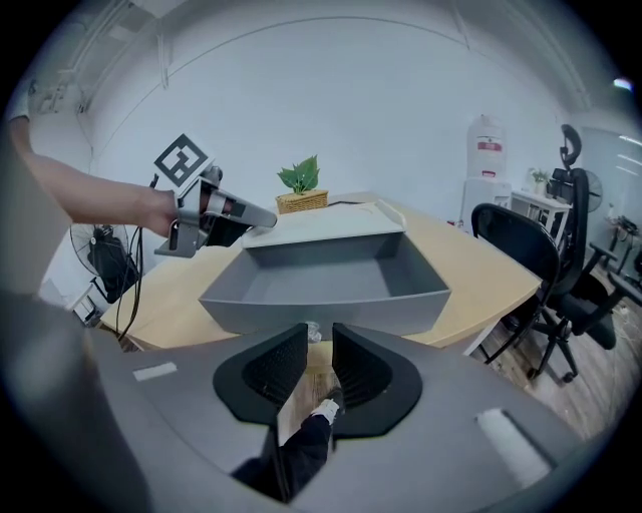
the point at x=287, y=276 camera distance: 23.5 cm
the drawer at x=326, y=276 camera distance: 22.3 cm
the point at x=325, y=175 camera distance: 93.3 cm
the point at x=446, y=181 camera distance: 90.8 cm
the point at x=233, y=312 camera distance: 13.6 cm
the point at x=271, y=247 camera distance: 22.1 cm
